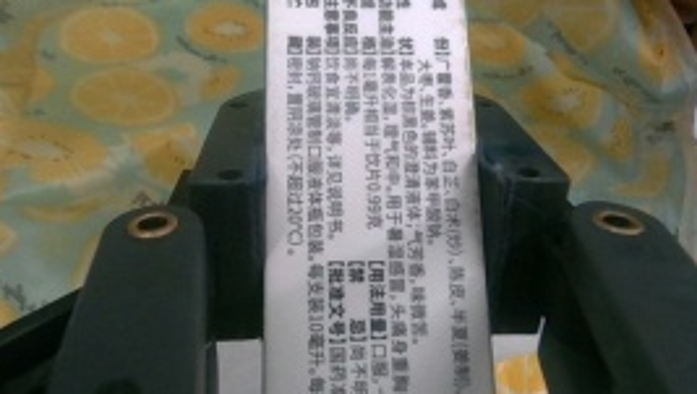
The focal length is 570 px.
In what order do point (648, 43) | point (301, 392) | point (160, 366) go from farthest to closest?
1. point (648, 43)
2. point (301, 392)
3. point (160, 366)

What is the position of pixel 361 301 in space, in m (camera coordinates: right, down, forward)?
(0.002, 0.016, 0.087)

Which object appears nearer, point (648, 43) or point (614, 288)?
point (614, 288)

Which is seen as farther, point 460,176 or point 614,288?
point 460,176

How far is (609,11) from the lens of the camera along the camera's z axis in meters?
0.208

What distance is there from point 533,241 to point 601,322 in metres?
0.019

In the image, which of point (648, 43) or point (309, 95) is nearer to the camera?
point (309, 95)

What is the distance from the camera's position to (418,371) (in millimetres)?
86

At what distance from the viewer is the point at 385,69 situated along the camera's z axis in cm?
9.6

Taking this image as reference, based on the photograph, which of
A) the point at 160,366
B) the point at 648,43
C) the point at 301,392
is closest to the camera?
the point at 160,366

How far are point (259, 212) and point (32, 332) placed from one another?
0.109 feet

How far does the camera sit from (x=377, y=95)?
94mm

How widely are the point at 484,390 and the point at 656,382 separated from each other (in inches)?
1.35

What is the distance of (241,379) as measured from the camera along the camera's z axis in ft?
0.639

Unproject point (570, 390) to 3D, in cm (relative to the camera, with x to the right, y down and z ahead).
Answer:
(3.0, 2.6, 8.0)

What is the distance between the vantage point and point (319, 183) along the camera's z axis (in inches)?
3.56

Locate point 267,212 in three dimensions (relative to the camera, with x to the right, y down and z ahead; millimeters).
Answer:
(-13, 2, 89)

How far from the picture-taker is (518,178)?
0.270 feet

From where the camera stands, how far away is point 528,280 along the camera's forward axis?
0.289 ft

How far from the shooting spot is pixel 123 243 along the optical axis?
0.239ft

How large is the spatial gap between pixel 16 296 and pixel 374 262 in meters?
0.147
